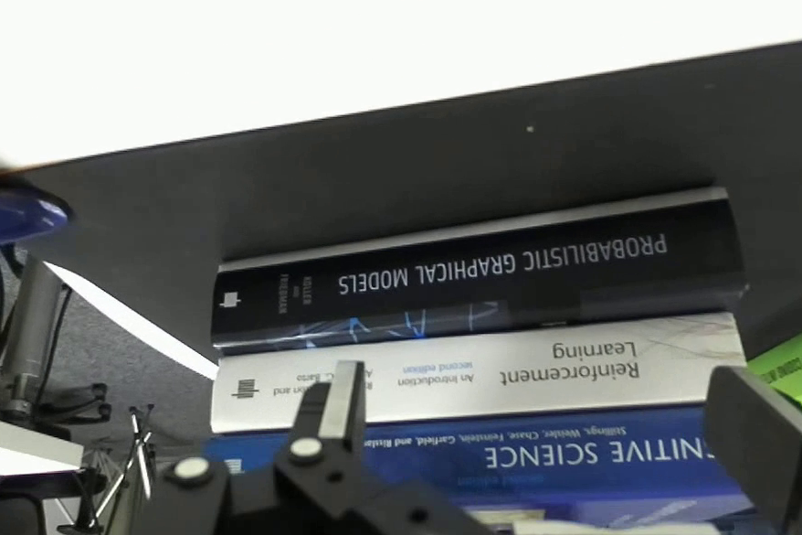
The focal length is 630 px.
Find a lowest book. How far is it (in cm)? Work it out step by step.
Pixel: (624, 259)
Edges: (213, 308), (738, 246)
Size in pixels = √((738 - 213)² + (308 - 246)²) = 529 px
Real size ≈ 23.7 cm
Depth = focal length · real size / size in pixels = 630 · 23.7 / 529 = 28.2 cm
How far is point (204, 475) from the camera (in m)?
0.104
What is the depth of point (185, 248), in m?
0.302
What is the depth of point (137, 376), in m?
2.816
